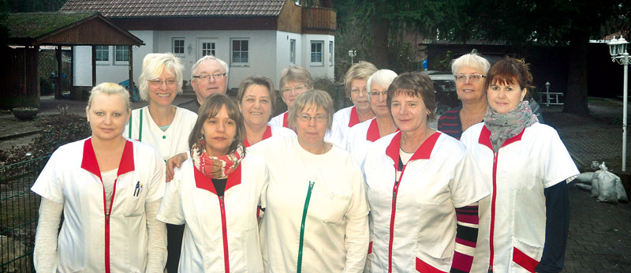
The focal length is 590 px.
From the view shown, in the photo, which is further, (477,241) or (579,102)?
(579,102)

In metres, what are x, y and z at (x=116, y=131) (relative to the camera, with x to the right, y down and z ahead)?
(-1.16, -0.03, 3.44)

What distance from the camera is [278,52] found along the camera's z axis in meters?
28.7

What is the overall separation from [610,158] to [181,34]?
2166 cm

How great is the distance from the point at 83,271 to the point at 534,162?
2.70m

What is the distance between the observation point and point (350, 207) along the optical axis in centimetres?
352

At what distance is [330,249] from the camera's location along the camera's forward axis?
351cm

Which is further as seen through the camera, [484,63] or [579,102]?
[579,102]

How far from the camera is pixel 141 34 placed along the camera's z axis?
29.4 m

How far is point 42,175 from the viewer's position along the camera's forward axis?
3348mm

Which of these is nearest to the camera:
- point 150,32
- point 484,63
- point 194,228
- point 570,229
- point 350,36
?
point 194,228

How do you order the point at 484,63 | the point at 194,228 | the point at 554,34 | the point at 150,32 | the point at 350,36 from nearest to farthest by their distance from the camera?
the point at 194,228 → the point at 484,63 → the point at 554,34 → the point at 150,32 → the point at 350,36

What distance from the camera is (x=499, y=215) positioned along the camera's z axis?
11.7ft

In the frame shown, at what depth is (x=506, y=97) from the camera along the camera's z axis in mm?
3629

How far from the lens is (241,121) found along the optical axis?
3.54 m

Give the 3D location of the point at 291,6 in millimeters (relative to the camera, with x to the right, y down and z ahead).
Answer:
(-1243, -6703, 30578)

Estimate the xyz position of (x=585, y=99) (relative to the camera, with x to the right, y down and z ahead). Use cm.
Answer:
(988, -134, 2166)

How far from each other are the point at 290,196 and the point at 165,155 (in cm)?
133

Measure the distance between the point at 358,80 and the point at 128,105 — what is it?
231 centimetres

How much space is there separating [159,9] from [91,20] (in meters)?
6.08

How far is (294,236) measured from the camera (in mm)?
3459

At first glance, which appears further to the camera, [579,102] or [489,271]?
[579,102]

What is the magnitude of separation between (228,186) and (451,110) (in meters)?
2.18
